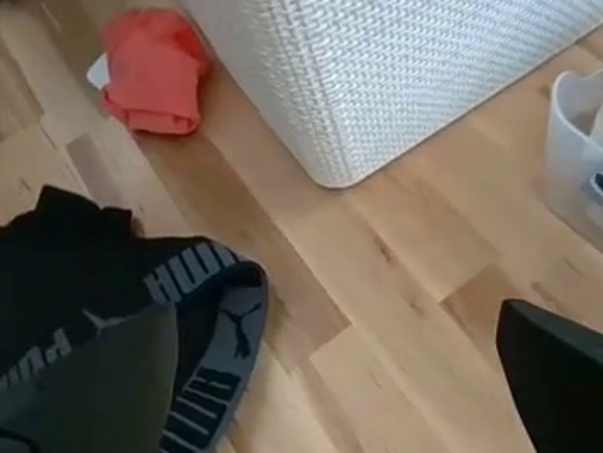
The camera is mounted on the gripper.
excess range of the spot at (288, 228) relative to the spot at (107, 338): 24.3 centimeters
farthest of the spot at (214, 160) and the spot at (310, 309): The spot at (214, 160)
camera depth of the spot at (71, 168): 38.0 centimeters
